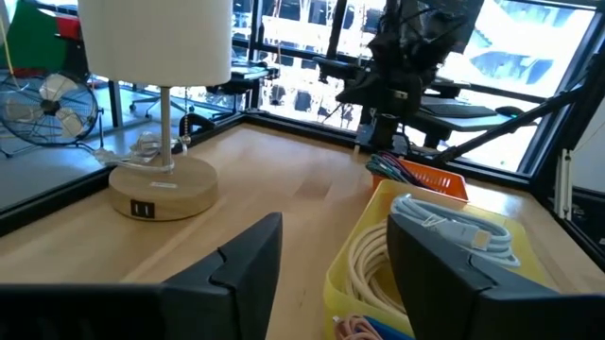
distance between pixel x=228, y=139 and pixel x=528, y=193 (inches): 27
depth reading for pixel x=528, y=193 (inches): 27
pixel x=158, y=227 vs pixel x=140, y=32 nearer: pixel x=140, y=32
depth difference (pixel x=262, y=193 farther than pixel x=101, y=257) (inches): 7
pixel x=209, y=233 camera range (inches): 15
